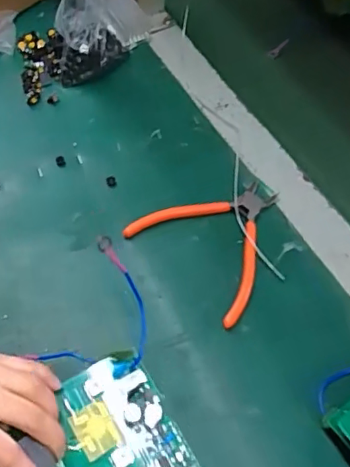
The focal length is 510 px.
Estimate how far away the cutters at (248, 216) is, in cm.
48.2
